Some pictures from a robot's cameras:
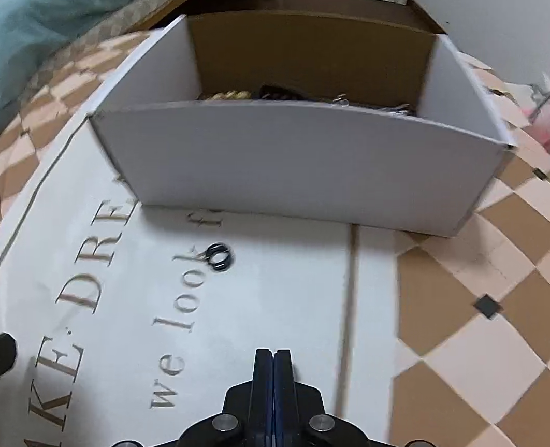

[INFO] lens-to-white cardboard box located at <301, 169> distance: 14 cm
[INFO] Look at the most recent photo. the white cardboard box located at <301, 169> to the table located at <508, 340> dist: 13 cm
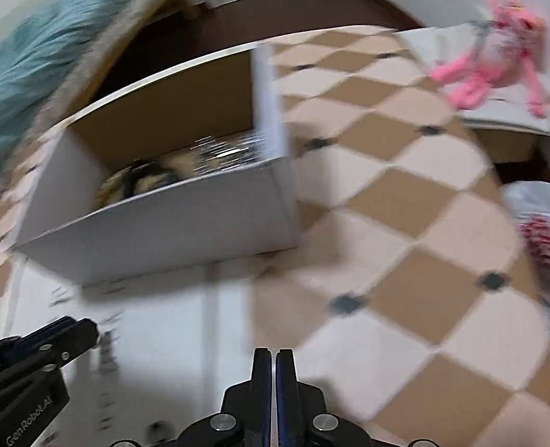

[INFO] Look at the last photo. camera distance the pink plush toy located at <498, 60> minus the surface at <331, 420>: 46 cm
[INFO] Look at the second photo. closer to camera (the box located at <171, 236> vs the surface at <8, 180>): the box located at <171, 236>
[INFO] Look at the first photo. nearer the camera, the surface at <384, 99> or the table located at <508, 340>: the table located at <508, 340>
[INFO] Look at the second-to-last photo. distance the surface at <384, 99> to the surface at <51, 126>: 30 cm
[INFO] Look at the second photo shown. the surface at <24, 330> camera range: 21 cm
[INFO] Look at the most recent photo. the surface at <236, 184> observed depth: 13 cm
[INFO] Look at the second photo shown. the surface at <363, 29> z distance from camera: 32 cm
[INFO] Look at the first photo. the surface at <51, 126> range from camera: 25 cm
